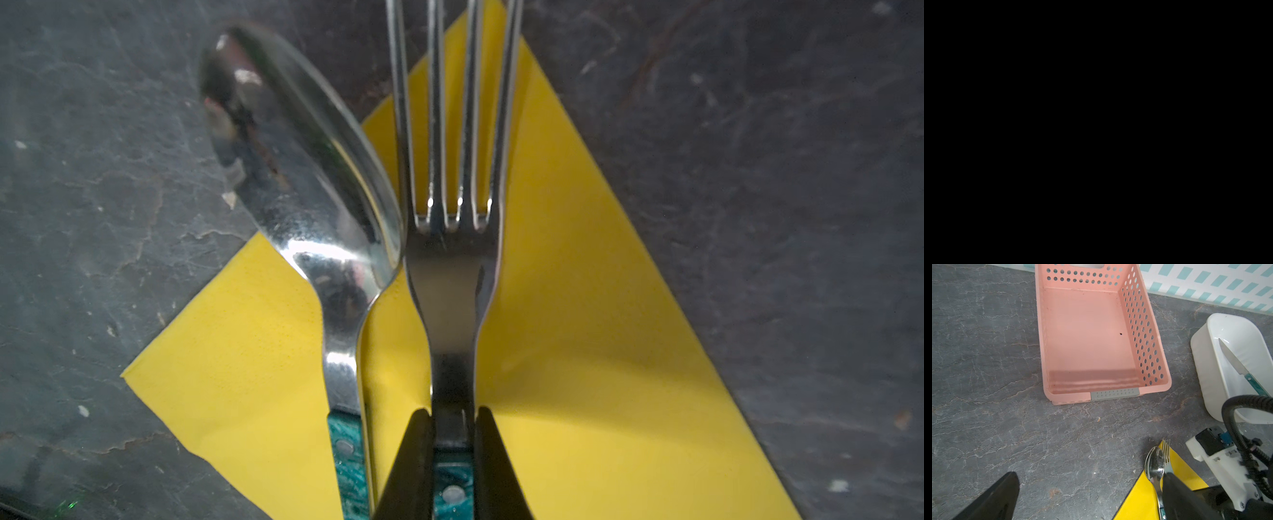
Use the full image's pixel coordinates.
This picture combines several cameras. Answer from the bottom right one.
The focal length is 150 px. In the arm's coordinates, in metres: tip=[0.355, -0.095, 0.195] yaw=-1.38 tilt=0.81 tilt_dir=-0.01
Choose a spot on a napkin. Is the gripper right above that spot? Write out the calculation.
Napkin: at (1139, 510)
Where the gripper would land: (1066, 461)
Error right in the picture ~ 0.132 m
Error up in the picture ~ -0.077 m
Picture right, in the arm's axes = (cos(yaw), sin(yaw)) = (cos(-1.38), sin(-1.38)) = (0.190, -0.982)
Picture up, in the arm's axes = (-sin(yaw), cos(yaw)) = (0.982, 0.190)
Move = error right * picture right + error up * picture up = 0.132 * (0.190, -0.982) + (-0.077) * (0.982, 0.190) = (-0.051, -0.144) m
Target = tip + move = (0.355, -0.095) + (-0.051, -0.144) = (0.304, -0.239) m
Length of the move = sqrt((-0.051)**2 + (-0.144)**2) = 0.153 m
Lined up (within 0.02 m)? 0.153 >= 0.02, so no
